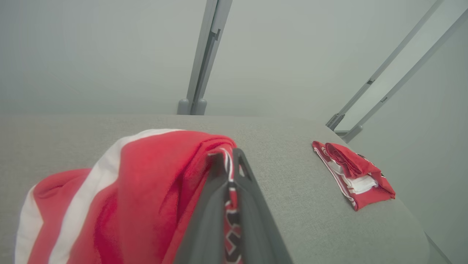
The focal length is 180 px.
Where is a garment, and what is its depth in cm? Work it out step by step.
Pixel: (364, 186)
Opposite edges: (336, 181), (368, 160)
Size in pixels = sqrt((368 - 336)**2 + (181 - 160)**2) = 38 px
True size ~ 9.2 cm
Distance from the camera = focal length * true size / size in pixels = 180 * 9.2 / 38 = 43.6 cm
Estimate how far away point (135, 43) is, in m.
0.496
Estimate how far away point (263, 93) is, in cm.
83.6
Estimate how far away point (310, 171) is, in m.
0.412
